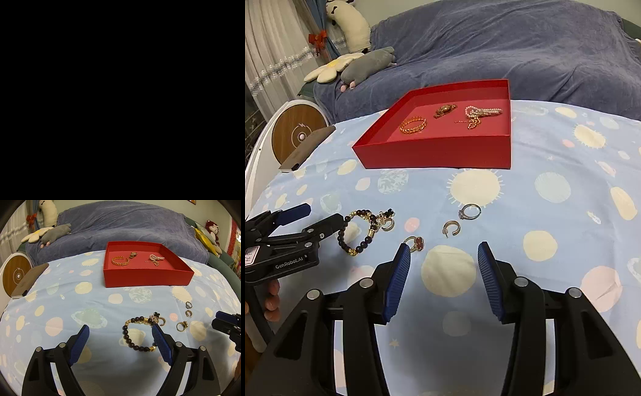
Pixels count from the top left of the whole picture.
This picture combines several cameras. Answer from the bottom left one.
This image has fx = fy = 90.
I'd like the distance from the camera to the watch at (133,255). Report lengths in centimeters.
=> 31.8 cm.
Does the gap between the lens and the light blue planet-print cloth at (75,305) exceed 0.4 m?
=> No.
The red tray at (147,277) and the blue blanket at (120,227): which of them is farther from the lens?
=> The blue blanket.
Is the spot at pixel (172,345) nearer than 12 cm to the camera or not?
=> Yes.
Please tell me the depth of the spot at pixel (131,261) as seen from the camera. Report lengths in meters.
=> 0.306 m.
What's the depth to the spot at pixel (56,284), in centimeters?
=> 22.7 cm.
